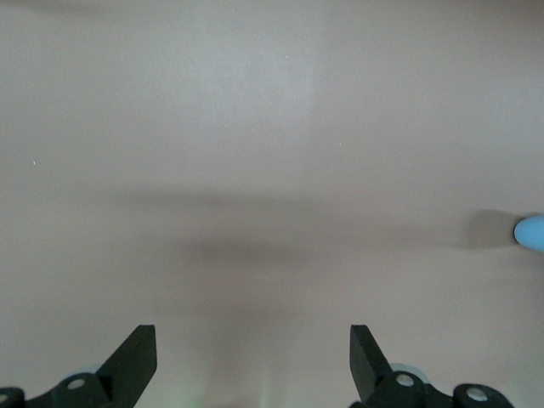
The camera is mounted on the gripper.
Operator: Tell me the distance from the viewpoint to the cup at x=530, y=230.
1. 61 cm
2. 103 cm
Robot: 1. 61 cm
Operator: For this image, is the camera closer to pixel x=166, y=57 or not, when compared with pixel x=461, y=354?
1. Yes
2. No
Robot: 1. Yes
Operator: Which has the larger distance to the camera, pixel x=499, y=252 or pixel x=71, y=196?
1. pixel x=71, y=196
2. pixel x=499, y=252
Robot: 2. pixel x=499, y=252
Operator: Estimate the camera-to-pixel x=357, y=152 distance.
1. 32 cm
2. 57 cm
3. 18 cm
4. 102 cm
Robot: 2. 57 cm
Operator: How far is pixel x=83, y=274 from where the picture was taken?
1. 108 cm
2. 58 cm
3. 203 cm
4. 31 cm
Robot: 2. 58 cm
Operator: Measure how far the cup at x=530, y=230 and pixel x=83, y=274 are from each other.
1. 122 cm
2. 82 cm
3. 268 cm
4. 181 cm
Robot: 2. 82 cm
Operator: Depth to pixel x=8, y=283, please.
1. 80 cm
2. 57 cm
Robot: 2. 57 cm
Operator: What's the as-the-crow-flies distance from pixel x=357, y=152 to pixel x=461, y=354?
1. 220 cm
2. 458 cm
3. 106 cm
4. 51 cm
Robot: 4. 51 cm
